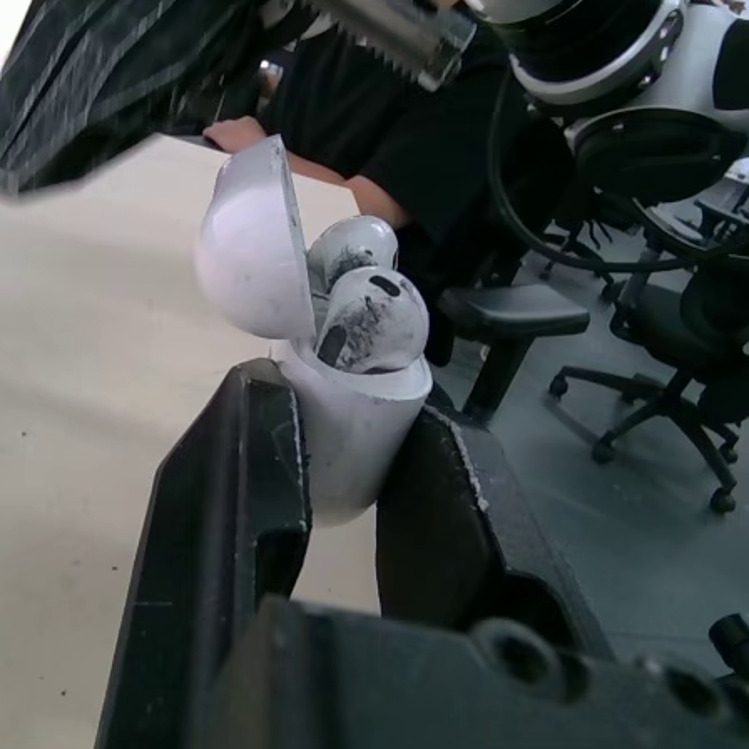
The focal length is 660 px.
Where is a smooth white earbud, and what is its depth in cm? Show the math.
Pixel: (373, 333)
Opposite edges: (328, 308), (427, 338)
Apparent size = sqrt((427 - 328)^2 + (338 - 308)^2) = 103 px
Real size: about 1.2 cm
Depth = focal length * real size / apparent size = 660 * 1.2 / 103 = 7.7 cm
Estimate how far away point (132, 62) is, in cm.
9.6
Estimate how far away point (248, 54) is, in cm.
13.1
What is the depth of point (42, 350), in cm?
30.0
